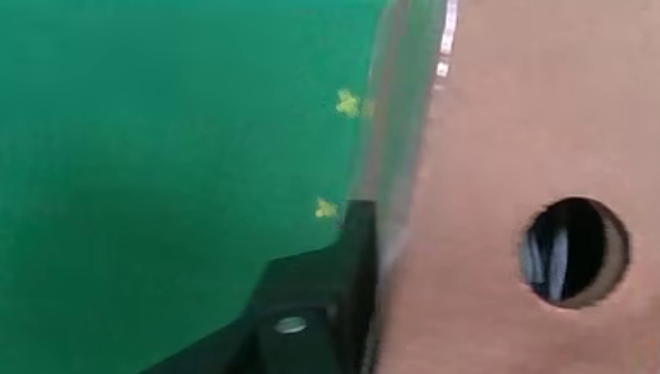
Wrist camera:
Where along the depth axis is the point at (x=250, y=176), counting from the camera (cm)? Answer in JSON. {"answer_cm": 38.8}
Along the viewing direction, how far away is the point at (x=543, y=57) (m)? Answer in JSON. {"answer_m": 0.122}
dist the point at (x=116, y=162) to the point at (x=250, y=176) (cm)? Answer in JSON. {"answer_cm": 6.5}
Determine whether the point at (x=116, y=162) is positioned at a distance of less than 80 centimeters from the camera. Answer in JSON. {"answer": true}
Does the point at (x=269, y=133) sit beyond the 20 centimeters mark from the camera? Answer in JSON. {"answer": true}
